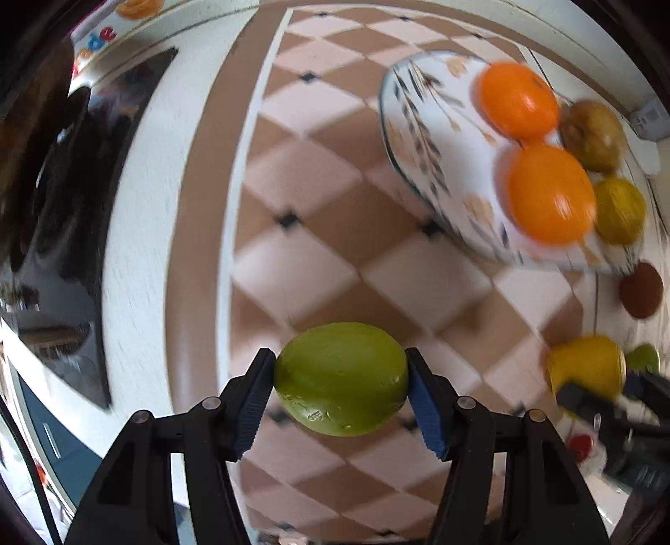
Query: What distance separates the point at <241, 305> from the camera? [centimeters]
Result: The z-distance from the camera to the point at <241, 305> is 15.1 centimeters.
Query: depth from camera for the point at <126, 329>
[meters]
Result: The distance between the lens and the point at <126, 329> is 0.157 meters.
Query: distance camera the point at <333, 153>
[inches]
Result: The point at <333, 153> appears at a camera distance of 5.9 inches.
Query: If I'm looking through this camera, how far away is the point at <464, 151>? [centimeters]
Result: The depth of the point at <464, 151> is 13.7 centimeters.
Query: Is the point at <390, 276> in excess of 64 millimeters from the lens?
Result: Yes.
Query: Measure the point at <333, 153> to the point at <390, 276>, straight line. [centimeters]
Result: The estimated distance from the point at <390, 276> to the point at <333, 153> is 8.7 centimeters.
